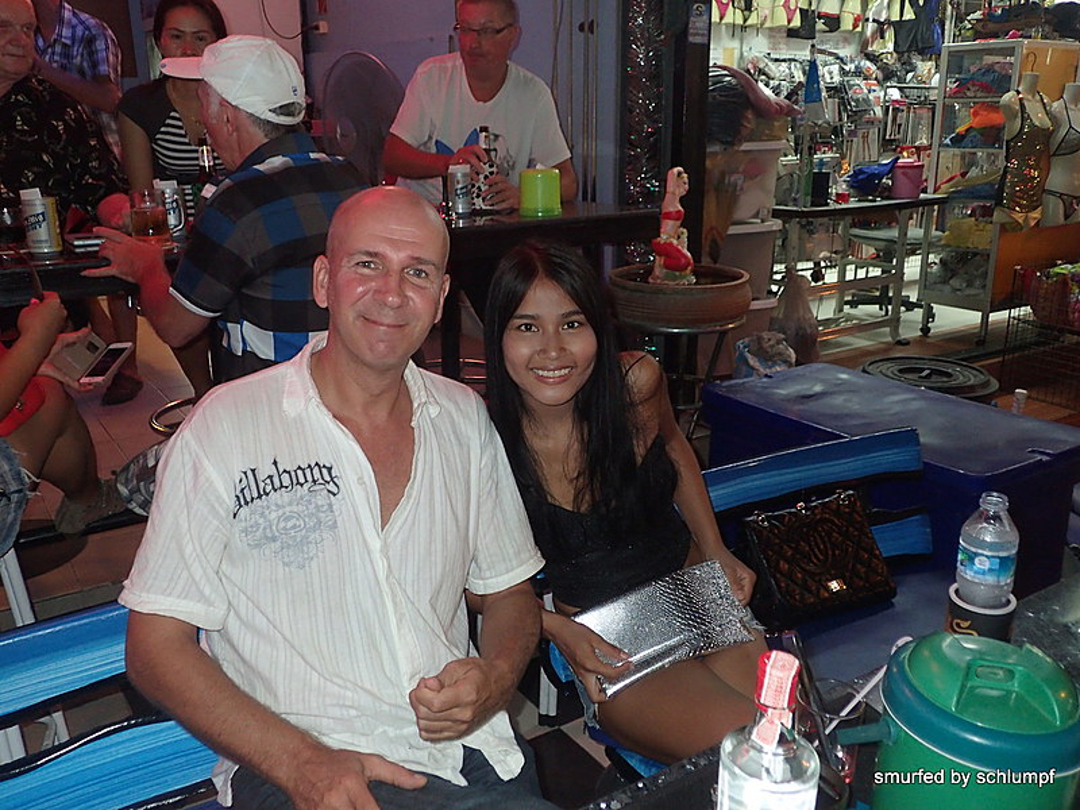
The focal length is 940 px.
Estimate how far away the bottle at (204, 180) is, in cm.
220.0
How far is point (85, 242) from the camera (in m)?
1.984
